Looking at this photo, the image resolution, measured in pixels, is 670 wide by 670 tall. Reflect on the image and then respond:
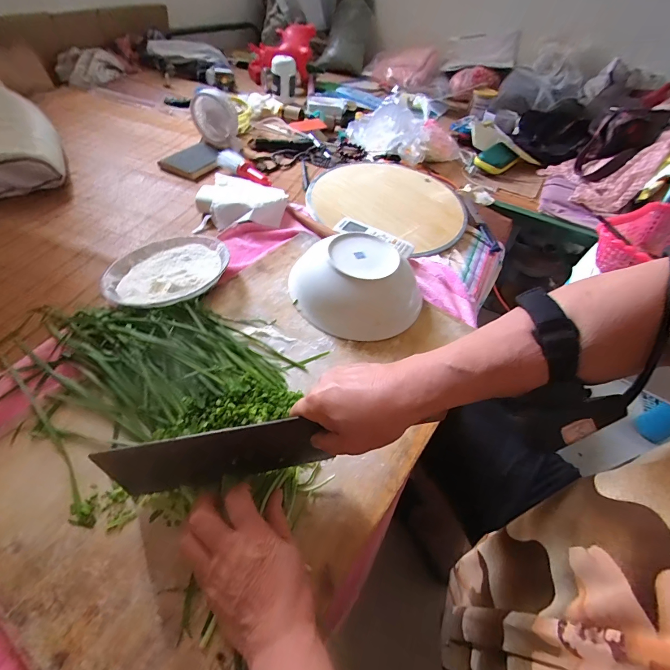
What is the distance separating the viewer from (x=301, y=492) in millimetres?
365

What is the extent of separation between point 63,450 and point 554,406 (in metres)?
0.470

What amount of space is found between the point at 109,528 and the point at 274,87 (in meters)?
1.355

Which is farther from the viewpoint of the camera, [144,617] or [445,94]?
[445,94]

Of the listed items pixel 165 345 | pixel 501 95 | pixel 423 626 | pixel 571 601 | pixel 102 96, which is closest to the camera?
pixel 571 601

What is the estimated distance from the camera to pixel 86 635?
0.284 metres

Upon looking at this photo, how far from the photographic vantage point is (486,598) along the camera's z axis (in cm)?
30.7

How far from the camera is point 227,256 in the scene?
52.6cm

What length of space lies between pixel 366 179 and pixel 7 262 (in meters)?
0.676

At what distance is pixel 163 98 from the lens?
3.325 feet

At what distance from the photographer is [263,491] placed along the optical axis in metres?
0.349

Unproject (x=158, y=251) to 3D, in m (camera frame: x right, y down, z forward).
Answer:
(-0.290, -0.137, 0.564)

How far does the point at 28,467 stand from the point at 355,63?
6.068 feet

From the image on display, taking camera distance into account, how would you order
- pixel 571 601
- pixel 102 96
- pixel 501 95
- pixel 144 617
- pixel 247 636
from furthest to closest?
pixel 501 95 > pixel 102 96 > pixel 144 617 > pixel 247 636 > pixel 571 601

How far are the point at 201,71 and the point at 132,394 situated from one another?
4.444 ft

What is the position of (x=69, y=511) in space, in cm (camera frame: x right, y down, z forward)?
(-25.7, 17.1, 33.4)

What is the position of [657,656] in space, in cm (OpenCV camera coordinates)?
(15.1, 15.1, 16.1)

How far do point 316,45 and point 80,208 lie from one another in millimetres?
1462

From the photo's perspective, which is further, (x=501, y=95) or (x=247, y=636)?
(x=501, y=95)

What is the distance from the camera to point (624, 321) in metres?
0.239

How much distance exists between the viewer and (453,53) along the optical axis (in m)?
1.514

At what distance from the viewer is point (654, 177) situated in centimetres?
85.7

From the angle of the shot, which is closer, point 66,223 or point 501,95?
point 66,223
